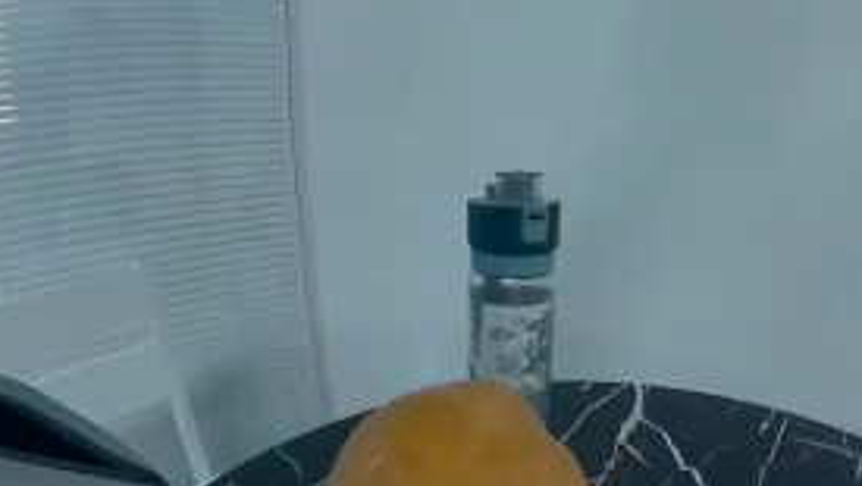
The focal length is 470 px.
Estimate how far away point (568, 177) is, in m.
0.68
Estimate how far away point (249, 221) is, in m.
0.96
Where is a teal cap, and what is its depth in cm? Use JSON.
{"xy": [515, 230], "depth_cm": 32.1}
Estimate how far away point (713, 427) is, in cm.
47.3
